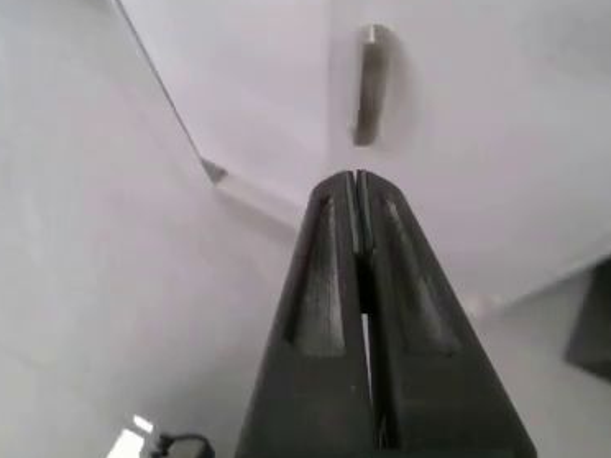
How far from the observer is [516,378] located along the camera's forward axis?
994mm

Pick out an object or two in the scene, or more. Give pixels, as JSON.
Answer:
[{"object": "door handle", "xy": [370, 84]}]

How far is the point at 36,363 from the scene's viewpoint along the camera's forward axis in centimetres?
98.7

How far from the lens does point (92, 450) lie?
3.099 feet

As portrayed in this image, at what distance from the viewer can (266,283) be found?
1011 mm

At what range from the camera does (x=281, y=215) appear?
103.1 centimetres

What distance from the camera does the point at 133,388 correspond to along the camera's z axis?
0.968 m
